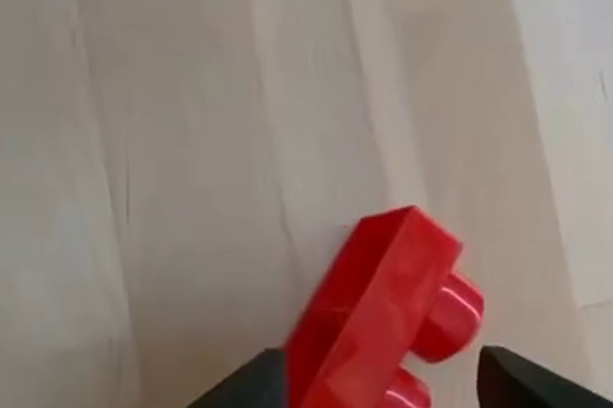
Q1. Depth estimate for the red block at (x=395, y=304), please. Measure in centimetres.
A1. around 13.9 centimetres

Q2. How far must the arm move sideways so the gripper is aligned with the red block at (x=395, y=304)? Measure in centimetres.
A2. right by 0.8 centimetres

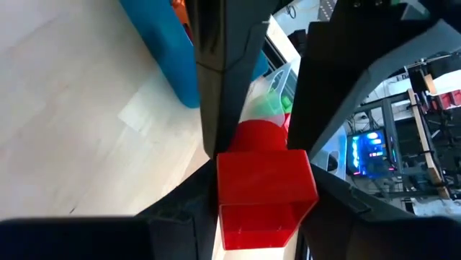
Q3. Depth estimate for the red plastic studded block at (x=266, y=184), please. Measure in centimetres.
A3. around 7.5 centimetres

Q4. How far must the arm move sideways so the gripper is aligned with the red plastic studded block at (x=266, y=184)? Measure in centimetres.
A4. right by 0.2 centimetres

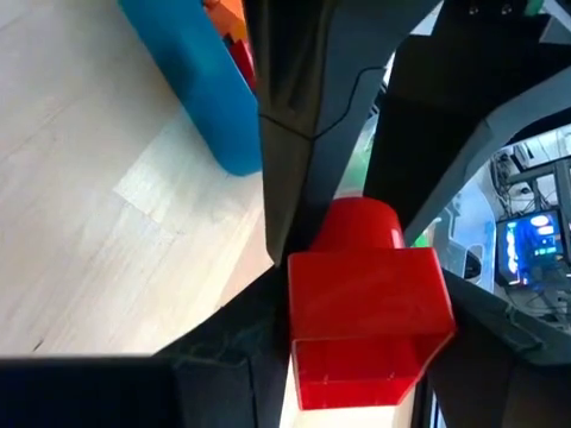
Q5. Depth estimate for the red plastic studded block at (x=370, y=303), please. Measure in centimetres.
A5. around 7.5 centimetres

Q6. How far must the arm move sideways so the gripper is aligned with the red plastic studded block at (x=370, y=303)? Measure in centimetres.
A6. right by 0.2 centimetres

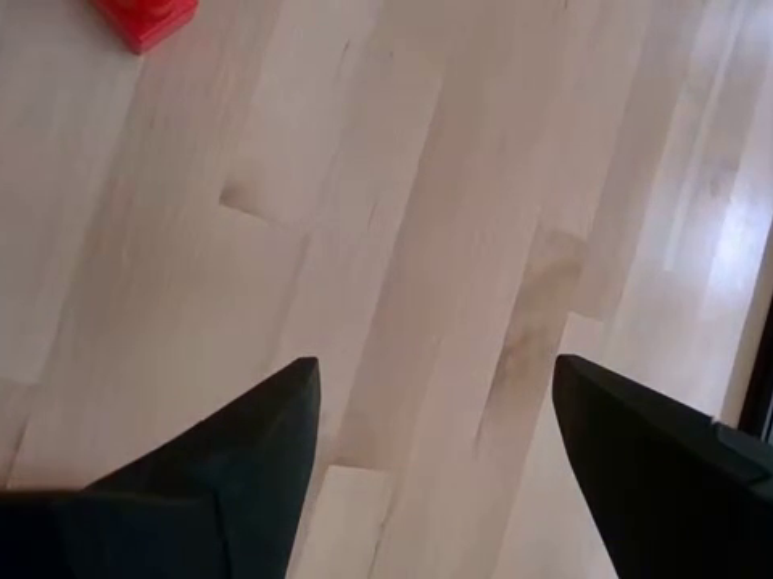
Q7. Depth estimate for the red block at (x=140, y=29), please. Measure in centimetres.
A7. around 20.7 centimetres

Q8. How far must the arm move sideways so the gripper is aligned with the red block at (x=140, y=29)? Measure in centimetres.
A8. left by 10.8 centimetres

